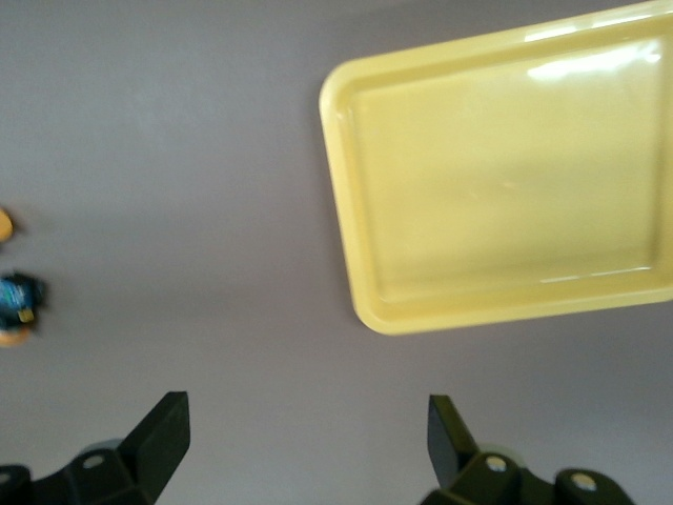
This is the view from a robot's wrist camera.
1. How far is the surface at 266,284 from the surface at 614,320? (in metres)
0.374 metres
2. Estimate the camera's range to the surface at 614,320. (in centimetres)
42.8 centimetres
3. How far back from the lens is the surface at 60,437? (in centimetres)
53.3 centimetres
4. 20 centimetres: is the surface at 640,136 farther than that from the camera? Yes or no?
yes
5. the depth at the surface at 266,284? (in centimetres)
44.6 centimetres
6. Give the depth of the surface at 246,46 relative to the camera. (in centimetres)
37.6 centimetres
